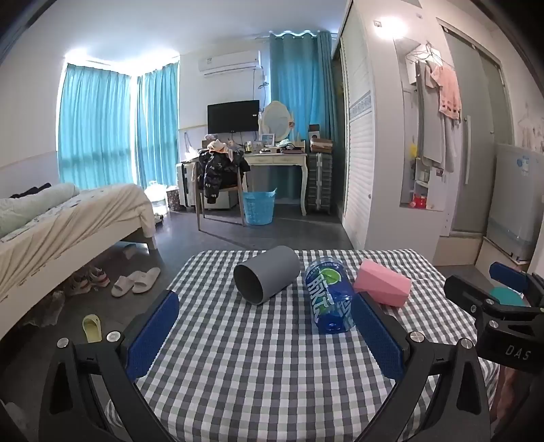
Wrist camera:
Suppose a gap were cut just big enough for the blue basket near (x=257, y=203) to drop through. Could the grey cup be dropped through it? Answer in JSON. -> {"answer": "yes"}
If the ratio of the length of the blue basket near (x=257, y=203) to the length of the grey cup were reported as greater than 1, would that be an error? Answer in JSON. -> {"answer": "no"}
